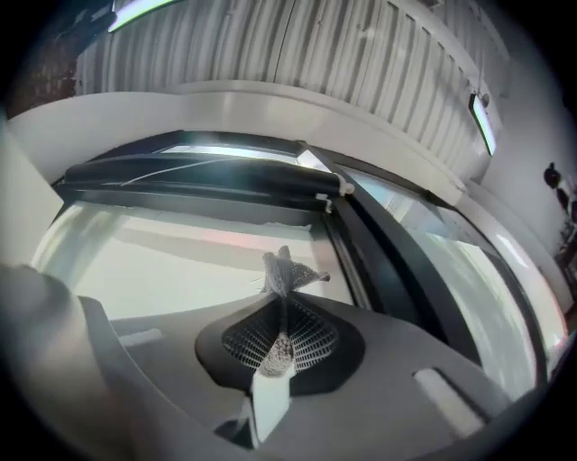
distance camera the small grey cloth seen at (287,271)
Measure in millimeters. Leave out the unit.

107

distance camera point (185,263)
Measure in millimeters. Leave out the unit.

175

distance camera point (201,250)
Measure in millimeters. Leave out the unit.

198

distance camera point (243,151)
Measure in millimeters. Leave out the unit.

811

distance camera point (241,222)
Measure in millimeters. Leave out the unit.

262

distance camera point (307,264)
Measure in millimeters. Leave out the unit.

222

